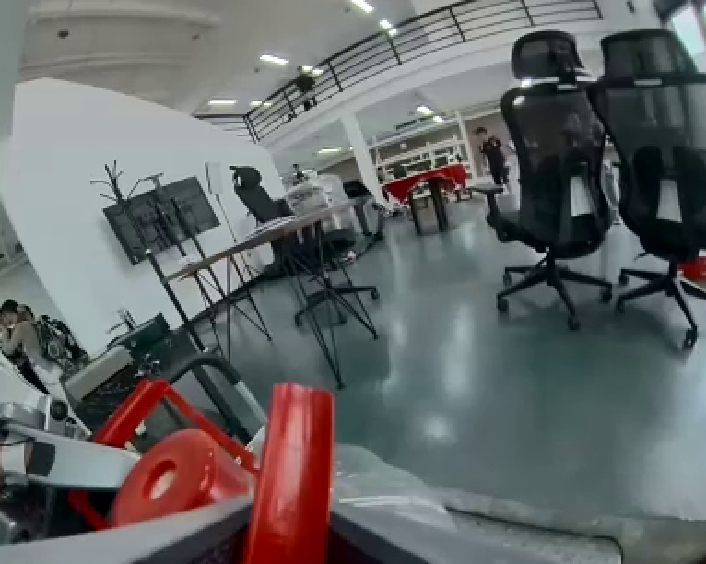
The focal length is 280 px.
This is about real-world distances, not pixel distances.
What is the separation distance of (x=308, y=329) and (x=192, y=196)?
7.952ft

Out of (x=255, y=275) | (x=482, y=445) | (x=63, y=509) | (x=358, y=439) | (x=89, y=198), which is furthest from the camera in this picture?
(x=255, y=275)

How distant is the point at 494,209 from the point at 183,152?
3.76 meters

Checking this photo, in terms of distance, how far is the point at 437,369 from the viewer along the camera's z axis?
1190 millimetres

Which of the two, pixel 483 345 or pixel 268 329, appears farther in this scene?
pixel 268 329

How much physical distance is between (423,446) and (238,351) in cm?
162.4

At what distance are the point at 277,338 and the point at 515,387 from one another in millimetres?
1572

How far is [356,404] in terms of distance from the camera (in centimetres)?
109.5

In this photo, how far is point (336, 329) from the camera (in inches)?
72.83

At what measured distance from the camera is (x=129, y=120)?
2.75 meters

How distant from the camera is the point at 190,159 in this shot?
341.0 cm

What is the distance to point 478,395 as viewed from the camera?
0.98 metres

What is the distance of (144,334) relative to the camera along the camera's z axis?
0.87 metres

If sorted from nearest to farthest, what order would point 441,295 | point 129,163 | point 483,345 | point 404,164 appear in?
point 483,345
point 441,295
point 129,163
point 404,164

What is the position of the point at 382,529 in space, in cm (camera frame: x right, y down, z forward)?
(1.2, 6.8, 5.9)

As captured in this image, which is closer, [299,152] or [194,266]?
[194,266]

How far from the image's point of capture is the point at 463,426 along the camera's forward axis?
86.2 centimetres

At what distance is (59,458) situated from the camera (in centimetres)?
8.2

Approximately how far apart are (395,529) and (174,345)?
3.541 ft

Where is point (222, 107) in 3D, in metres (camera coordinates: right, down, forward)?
(-2.686, -4.110, 5.705)

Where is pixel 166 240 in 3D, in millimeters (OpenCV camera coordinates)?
(-2040, -575, 2760)

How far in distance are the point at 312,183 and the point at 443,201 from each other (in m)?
1.71

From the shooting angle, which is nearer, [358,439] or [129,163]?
[358,439]
